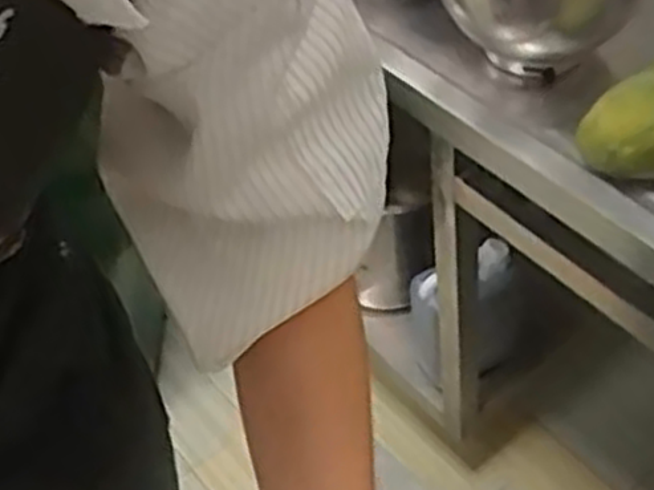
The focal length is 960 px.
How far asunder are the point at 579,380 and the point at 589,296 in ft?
2.351

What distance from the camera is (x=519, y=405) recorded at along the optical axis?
1.584m

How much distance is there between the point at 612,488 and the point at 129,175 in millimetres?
1191

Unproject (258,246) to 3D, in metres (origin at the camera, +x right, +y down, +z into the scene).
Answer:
(-0.032, 0.001, 0.458)

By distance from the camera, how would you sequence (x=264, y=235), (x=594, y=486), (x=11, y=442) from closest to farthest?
(x=264, y=235) → (x=11, y=442) → (x=594, y=486)

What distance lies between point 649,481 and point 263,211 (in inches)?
47.45

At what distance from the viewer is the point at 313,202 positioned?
433 mm

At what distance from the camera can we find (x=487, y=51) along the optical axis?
94.8 centimetres

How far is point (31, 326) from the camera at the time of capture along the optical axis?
51.9 centimetres

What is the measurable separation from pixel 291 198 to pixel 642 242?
0.453 metres

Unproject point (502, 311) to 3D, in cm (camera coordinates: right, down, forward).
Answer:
(24.7, 9.3, 133.1)

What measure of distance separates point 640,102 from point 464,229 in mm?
299

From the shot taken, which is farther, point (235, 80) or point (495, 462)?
point (495, 462)

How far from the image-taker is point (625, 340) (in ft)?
5.197

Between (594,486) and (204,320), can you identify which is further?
(594,486)

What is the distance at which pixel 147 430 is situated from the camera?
0.690m

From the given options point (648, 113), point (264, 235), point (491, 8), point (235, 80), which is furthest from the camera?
point (491, 8)

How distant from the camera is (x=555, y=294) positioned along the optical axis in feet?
5.362

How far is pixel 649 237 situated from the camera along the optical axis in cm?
78.0

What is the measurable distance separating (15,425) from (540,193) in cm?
50.5

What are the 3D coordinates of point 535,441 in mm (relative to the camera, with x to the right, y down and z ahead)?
(333, 313, 1507)

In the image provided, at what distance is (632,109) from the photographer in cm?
80.6
